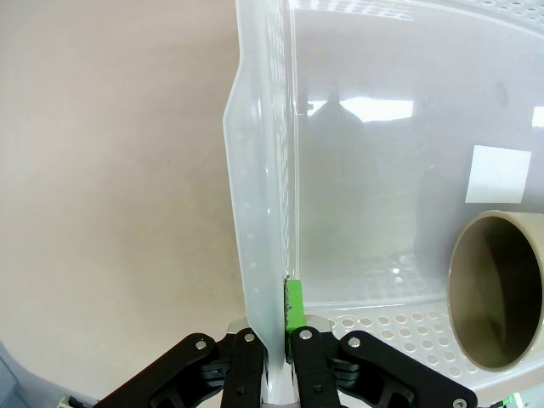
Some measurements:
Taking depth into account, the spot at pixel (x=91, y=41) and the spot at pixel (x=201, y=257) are 0.158 m apart.
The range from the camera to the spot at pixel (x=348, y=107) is 0.147 m.
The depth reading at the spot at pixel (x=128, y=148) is 0.172 m.
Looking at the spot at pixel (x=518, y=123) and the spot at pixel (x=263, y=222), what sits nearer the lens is the spot at pixel (x=263, y=222).
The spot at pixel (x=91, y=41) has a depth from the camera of 0.145 m.
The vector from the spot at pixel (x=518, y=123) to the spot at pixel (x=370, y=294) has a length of 0.148 m.
